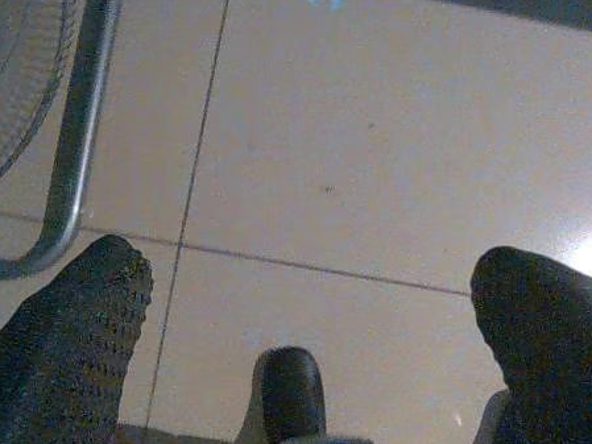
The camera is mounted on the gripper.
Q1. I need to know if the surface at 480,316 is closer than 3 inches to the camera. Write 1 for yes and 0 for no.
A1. 0

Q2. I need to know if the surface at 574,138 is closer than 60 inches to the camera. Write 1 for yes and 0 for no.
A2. 1

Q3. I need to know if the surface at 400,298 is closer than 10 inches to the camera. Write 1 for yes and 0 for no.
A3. 0

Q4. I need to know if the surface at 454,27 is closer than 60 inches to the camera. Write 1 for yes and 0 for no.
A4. 1

